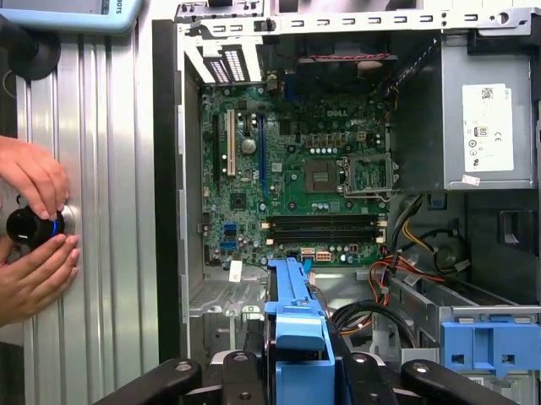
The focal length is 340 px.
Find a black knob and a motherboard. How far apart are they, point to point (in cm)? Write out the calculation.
Black knob: pixel (27, 229), depth ≈ 42.6 cm
Motherboard: pixel (296, 166), depth ≈ 44.3 cm
Difference across the image ≈ 35.7 cm
Depth difference = 44.3 - 42.6 = 1.7 cm
Distance = sqrt(difference across the image^2 + depth difference^2) = sqrt(35.7^2 + 1.7^2) = 35.7 cm
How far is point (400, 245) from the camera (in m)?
0.446
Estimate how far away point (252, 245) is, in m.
0.445
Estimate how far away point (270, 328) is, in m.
0.139
